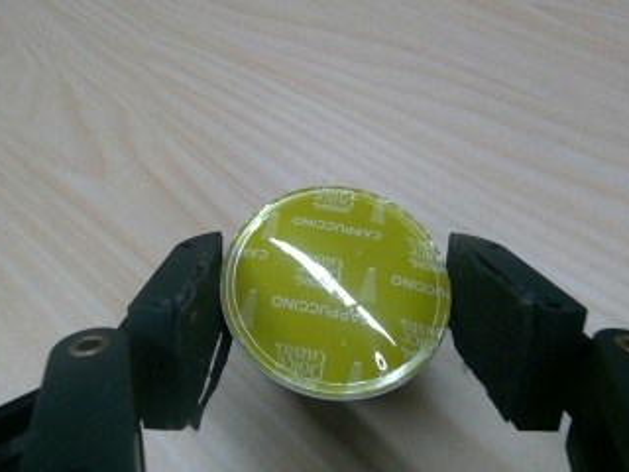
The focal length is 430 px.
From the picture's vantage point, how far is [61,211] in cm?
16.1

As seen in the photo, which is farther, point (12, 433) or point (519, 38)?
point (519, 38)

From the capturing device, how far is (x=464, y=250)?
0.295 ft

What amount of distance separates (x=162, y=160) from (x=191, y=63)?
0.190ft

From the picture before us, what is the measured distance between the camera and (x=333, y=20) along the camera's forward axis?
20.6cm

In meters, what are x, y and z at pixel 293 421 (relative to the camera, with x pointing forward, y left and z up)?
(0.119, 0.006, -0.052)

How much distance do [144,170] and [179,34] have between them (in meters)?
0.086

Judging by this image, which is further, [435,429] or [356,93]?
[356,93]

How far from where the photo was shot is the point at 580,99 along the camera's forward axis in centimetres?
17.1

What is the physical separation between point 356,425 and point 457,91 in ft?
0.443

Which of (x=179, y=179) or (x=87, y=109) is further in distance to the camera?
(x=87, y=109)

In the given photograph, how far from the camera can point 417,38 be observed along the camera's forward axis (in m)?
0.196

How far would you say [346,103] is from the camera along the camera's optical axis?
178 millimetres

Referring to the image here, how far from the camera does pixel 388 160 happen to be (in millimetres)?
162

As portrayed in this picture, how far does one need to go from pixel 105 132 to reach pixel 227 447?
0.453 ft

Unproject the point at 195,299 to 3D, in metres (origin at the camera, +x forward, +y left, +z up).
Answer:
(0.075, 0.021, -0.011)

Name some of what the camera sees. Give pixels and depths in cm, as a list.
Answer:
- yellow-lidded coffee capsule (335,290): 9.0 cm

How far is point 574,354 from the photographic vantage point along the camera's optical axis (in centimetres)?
7.0
